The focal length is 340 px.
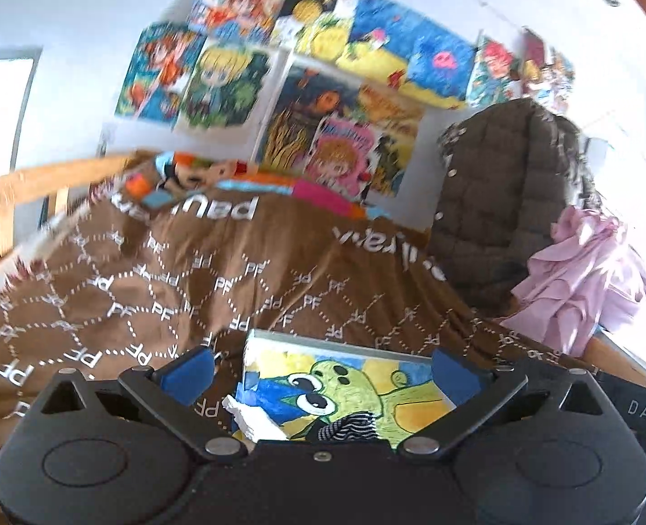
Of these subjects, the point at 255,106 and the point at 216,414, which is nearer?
the point at 216,414

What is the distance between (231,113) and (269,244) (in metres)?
0.626

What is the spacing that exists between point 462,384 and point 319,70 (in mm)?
1160

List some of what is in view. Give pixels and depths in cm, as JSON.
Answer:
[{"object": "crumpled white cloth", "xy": [251, 422], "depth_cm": 30.0}, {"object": "painted frog canvas", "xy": [355, 390], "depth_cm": 49.1}]

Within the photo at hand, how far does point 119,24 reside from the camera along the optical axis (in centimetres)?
82.9

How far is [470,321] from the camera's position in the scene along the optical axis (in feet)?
2.115

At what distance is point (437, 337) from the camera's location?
0.654 m

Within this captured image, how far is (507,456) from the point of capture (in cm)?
5.1

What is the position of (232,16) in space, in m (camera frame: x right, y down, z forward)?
(-0.311, -0.850, 0.905)

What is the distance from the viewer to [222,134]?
1.044 m

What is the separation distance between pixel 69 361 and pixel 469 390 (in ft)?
1.056

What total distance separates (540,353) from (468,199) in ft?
1.692

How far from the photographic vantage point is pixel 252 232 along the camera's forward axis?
66.1 cm

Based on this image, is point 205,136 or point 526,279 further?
point 205,136

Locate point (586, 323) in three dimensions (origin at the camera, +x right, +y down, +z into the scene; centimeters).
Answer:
(53.5, 12.1, 52.4)

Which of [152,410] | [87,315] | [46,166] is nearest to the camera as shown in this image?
[152,410]

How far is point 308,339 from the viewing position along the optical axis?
1.734 ft

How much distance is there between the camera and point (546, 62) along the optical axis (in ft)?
3.630
